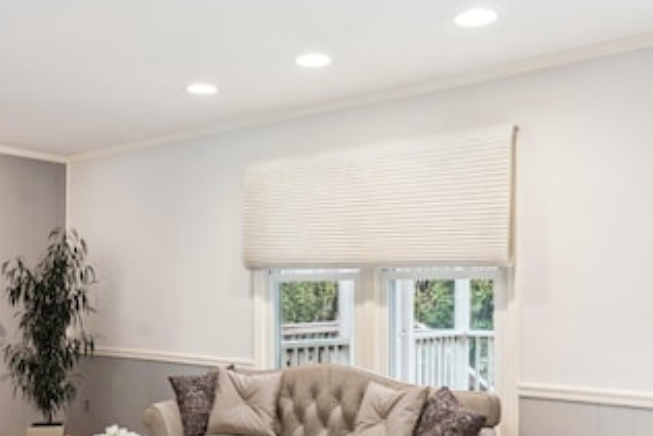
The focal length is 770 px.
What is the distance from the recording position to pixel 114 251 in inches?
246

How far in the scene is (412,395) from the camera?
4.02m

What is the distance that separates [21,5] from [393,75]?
2.00m

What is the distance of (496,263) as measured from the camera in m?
4.13

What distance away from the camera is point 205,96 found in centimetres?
477

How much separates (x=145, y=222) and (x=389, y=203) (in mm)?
2303

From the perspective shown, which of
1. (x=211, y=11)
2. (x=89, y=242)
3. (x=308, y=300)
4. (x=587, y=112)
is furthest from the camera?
(x=89, y=242)

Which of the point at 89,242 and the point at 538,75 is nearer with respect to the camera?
the point at 538,75

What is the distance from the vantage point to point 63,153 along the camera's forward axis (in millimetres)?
6501

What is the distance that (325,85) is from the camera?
4.59 metres

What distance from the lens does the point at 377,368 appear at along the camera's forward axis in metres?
4.65

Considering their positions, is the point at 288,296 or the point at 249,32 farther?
the point at 288,296

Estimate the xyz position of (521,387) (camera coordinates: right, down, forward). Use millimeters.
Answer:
(1011, 887, 4026)

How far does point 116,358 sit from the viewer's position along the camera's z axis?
615 centimetres

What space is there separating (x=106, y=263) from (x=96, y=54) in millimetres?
2753

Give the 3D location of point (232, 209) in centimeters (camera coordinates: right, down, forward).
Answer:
(-67, -5, 548)

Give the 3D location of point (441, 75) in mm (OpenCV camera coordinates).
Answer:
(620, -771, 4395)

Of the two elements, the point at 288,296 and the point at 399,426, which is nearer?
the point at 399,426

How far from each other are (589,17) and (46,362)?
14.6 ft

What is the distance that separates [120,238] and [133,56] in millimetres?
2528

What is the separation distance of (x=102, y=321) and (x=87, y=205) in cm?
99

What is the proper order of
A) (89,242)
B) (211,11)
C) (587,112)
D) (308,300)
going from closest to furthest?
1. (211,11)
2. (587,112)
3. (308,300)
4. (89,242)

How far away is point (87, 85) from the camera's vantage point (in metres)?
4.47
